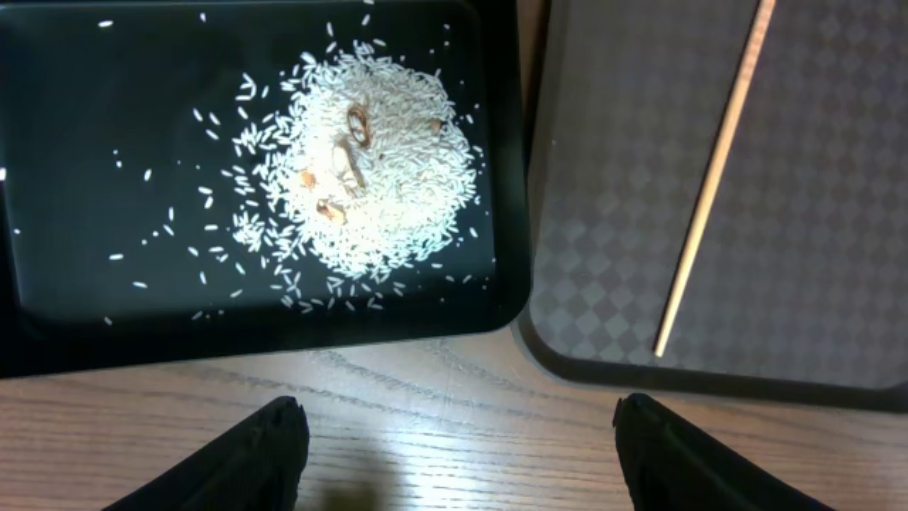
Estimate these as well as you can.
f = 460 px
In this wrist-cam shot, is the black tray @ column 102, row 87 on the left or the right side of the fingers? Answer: The side of the gripper that the black tray @ column 102, row 87 is on is the left.
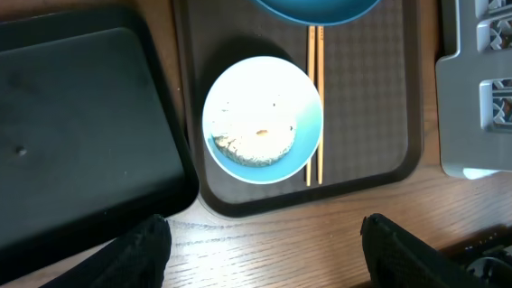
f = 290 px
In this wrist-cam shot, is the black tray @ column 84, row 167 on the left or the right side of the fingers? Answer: The side of the gripper that the black tray @ column 84, row 167 is on is the left.
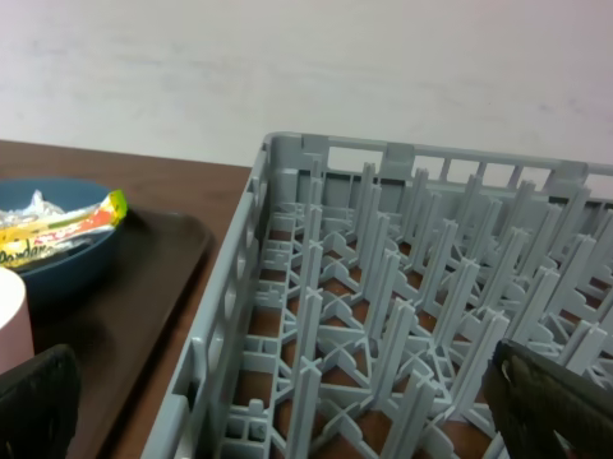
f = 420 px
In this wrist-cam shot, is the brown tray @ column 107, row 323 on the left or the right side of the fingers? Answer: The side of the gripper that the brown tray @ column 107, row 323 is on is the left.
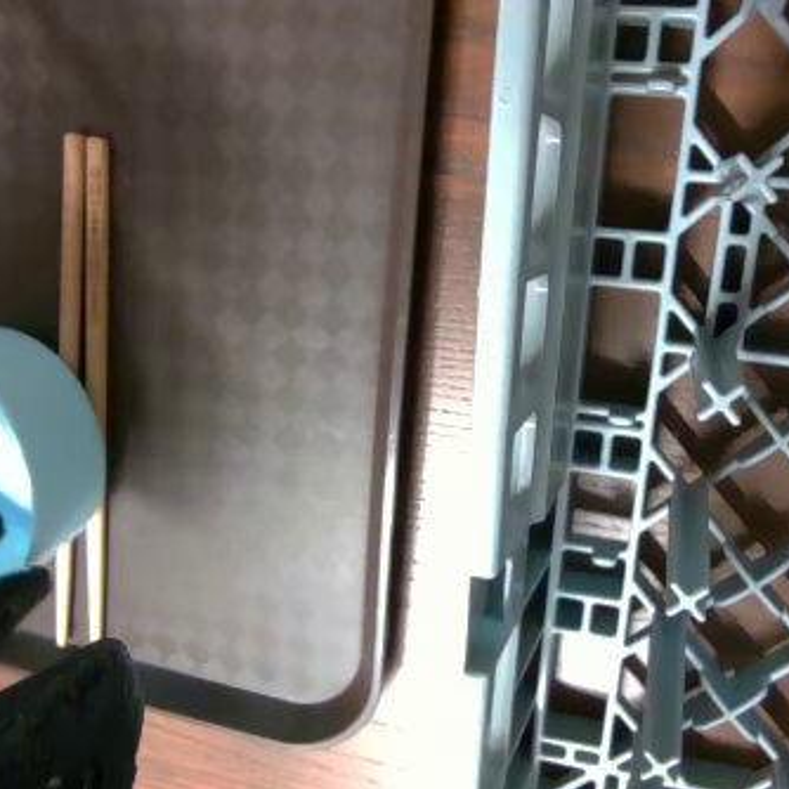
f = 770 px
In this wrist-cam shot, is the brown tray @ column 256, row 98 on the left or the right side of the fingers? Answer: The side of the gripper that the brown tray @ column 256, row 98 is on is the left.
